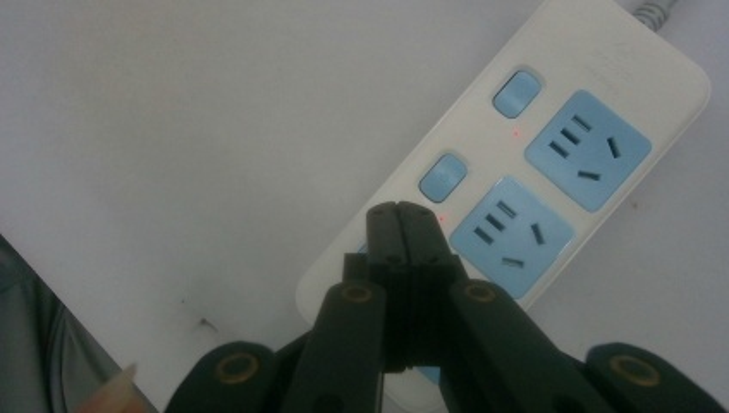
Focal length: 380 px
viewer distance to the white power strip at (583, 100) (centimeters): 13.8
